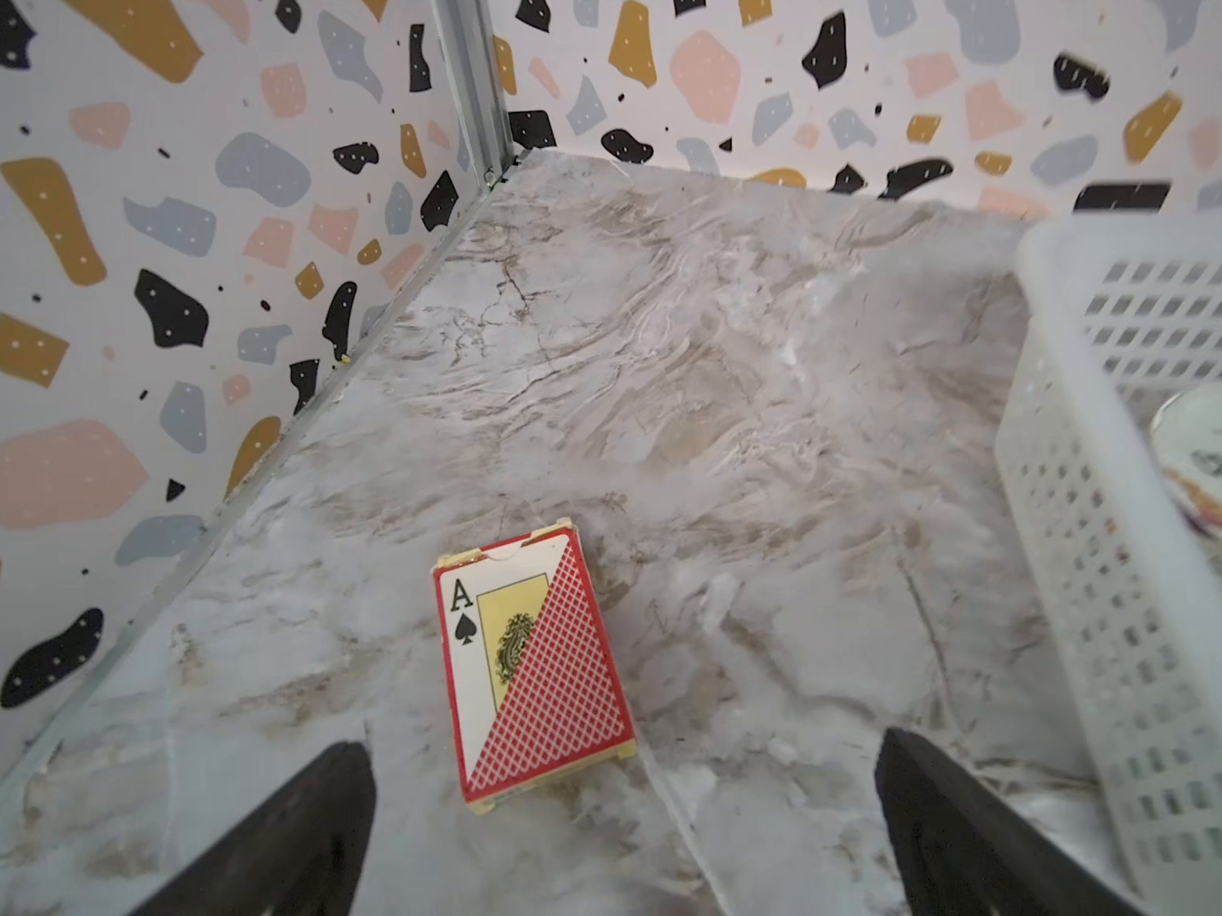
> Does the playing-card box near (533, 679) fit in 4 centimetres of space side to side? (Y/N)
N
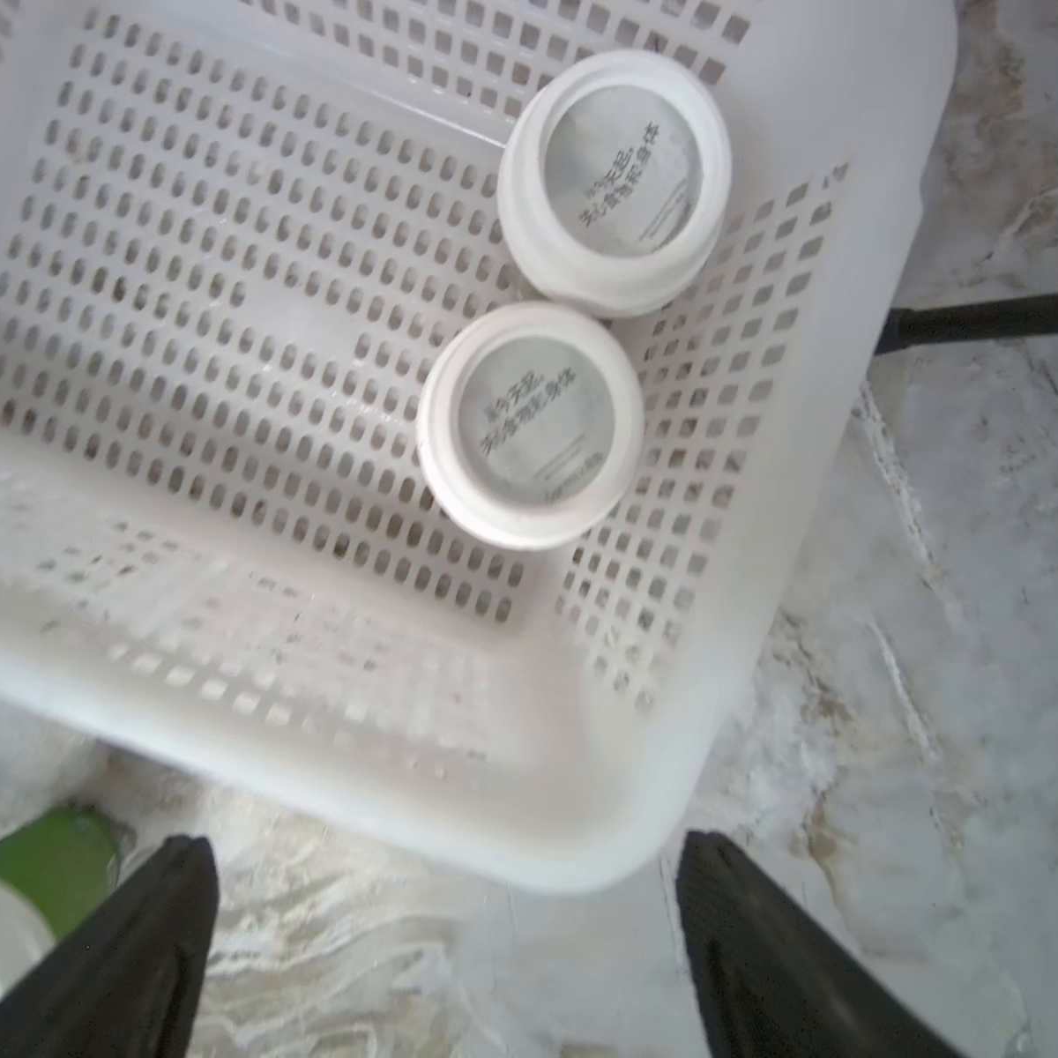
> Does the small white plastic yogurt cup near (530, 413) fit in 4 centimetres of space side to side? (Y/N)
N
